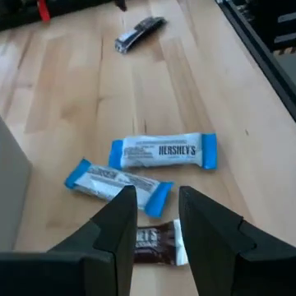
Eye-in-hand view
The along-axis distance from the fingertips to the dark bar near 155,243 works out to 5.7 centimeters.
